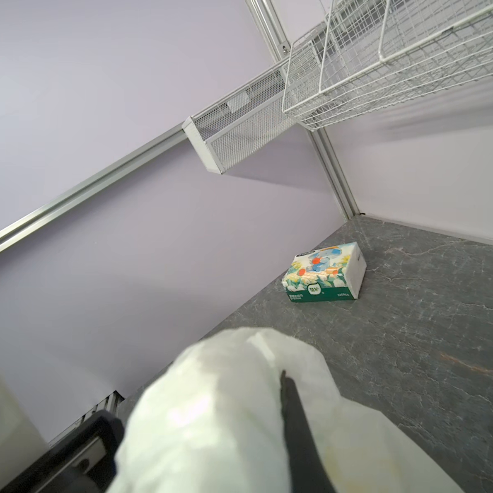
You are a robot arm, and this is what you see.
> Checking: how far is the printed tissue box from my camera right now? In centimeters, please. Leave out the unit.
49.4
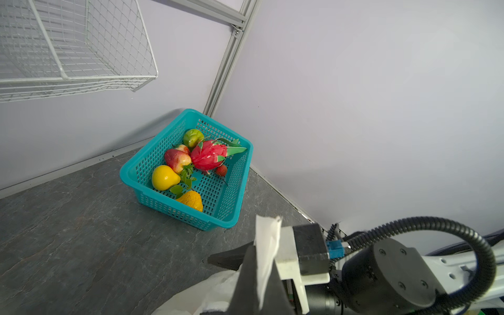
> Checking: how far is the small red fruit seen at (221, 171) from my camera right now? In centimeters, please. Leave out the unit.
59.5
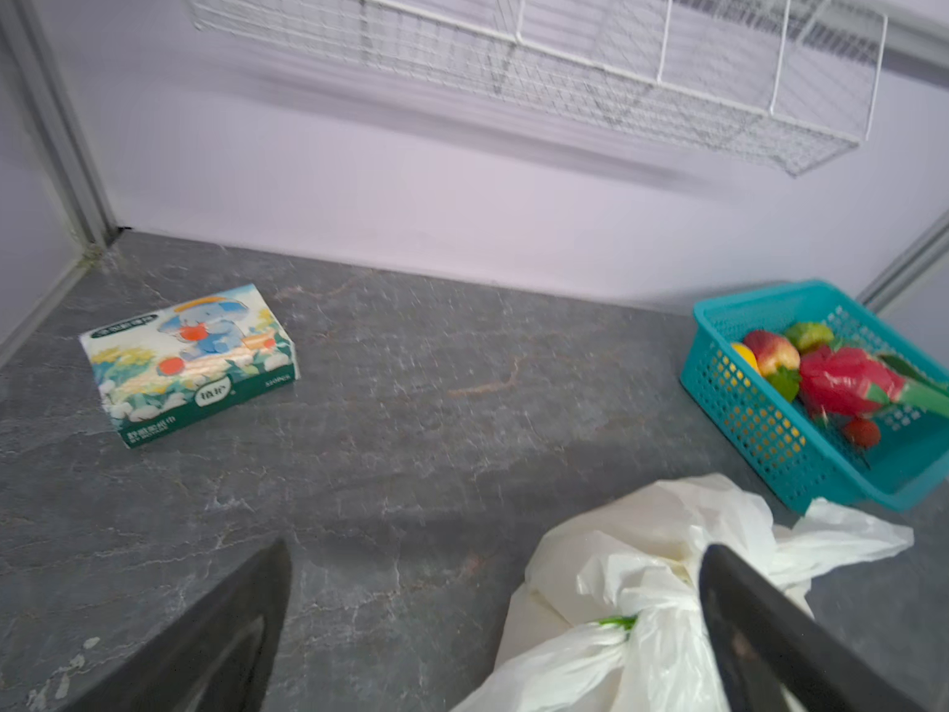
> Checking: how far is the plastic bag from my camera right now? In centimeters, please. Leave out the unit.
21.8
